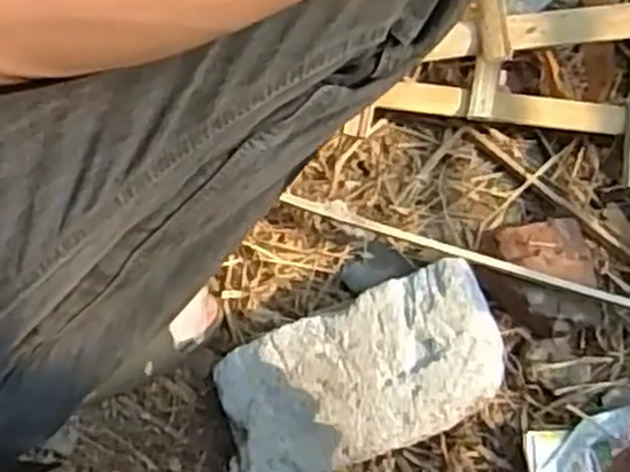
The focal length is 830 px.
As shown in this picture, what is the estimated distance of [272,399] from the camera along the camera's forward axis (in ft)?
1.85

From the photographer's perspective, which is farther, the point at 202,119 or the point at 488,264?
the point at 488,264

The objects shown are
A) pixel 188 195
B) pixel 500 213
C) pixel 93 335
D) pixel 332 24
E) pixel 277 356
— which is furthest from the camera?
pixel 500 213

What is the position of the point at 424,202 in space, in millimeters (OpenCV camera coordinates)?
(85, -26, 646)

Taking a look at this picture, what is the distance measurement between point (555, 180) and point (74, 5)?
0.46 meters

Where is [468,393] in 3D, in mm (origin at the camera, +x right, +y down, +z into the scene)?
(103, 105, 552)

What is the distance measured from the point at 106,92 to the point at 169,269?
0.512ft

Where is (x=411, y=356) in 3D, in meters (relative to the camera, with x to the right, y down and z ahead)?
(0.065, 0.082, 0.560)

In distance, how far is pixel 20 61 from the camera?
289mm

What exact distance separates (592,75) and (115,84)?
17.60 inches

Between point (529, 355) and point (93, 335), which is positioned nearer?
point (93, 335)

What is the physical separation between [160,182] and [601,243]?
1.289 feet

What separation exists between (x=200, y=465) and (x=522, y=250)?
11.21 inches

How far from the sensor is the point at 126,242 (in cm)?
41.7

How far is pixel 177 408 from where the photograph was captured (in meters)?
0.62

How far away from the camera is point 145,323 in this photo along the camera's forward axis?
0.49m

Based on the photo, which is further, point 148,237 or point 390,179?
point 390,179

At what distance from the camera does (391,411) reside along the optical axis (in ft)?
1.80

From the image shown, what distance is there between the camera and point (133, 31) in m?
0.28

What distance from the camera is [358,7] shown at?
1.097ft

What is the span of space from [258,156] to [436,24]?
10.2 cm

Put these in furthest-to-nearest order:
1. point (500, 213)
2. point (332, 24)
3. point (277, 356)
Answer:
point (500, 213) → point (277, 356) → point (332, 24)

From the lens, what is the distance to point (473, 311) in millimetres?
563
